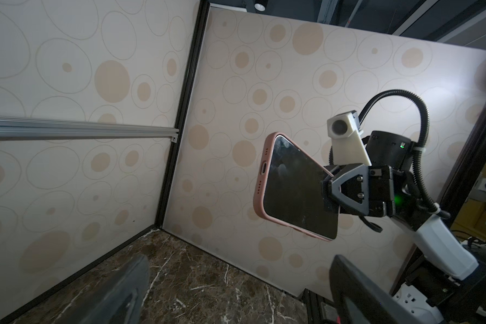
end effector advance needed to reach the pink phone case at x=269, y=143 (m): 0.087
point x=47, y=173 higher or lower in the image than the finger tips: higher
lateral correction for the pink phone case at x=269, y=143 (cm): right by 2.7
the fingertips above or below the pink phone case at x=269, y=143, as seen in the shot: below
